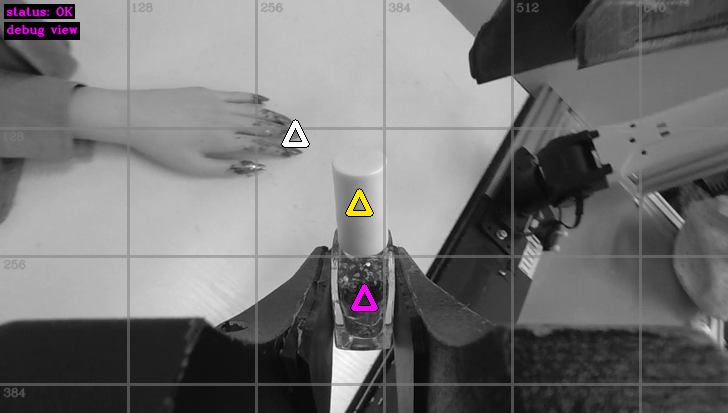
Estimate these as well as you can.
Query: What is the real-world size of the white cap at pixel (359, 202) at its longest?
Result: The longest visible dimension of the white cap at pixel (359, 202) is 3.3 centimetres.
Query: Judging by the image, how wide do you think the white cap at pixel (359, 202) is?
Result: The estimated width of the white cap at pixel (359, 202) is 1.5 centimetres.
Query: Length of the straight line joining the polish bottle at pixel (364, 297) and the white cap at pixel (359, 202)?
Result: The actual distance between the polish bottle at pixel (364, 297) and the white cap at pixel (359, 202) is close to 3.1 centimetres.
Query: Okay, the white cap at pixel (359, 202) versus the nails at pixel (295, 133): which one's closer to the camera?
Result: Of the white cap at pixel (359, 202) and the nails at pixel (295, 133), nearest the camera position is the white cap.
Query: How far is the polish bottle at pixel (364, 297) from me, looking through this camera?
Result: The polish bottle at pixel (364, 297) appears at a camera distance of 11.6 centimetres.
